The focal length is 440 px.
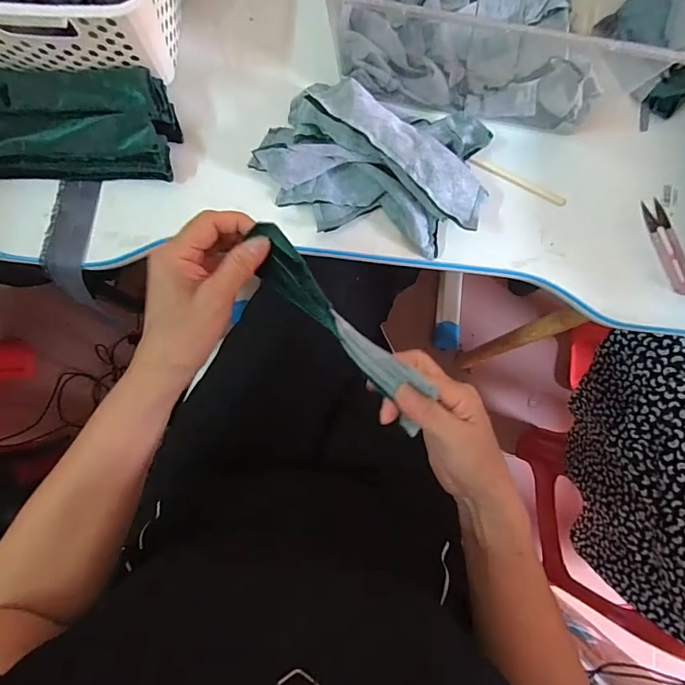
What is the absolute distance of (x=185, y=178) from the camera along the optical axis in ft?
1.482

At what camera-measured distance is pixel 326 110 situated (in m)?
0.401

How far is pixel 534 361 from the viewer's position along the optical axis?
111.0 cm

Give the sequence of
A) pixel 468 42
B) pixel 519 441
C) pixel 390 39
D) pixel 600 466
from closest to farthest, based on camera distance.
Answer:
pixel 390 39, pixel 468 42, pixel 600 466, pixel 519 441

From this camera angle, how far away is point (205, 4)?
1.579 feet

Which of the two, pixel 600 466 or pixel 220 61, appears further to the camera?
pixel 600 466

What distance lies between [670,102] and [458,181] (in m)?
0.272

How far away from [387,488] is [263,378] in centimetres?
19.5

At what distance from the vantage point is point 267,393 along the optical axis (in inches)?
20.11

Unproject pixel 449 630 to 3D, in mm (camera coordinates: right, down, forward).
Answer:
(111, 297, 471)

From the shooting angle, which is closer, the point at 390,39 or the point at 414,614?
the point at 390,39

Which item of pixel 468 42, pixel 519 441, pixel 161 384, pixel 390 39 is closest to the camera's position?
pixel 161 384

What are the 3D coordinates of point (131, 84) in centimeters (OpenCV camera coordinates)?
(-20.3, -24.8, 41.9)

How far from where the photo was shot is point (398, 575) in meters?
0.501

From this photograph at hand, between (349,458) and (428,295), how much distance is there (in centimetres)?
60.9

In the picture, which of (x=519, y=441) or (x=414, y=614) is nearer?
(x=414, y=614)

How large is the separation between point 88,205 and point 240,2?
285mm

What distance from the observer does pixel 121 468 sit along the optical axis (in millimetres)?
311

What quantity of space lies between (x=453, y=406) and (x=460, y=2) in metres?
0.425

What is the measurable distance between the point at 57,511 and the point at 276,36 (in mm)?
501

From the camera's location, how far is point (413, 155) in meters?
0.401

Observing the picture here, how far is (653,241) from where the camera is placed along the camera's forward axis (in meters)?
0.459

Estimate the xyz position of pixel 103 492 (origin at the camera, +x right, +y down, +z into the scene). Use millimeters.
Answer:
(-164, 103, 309)
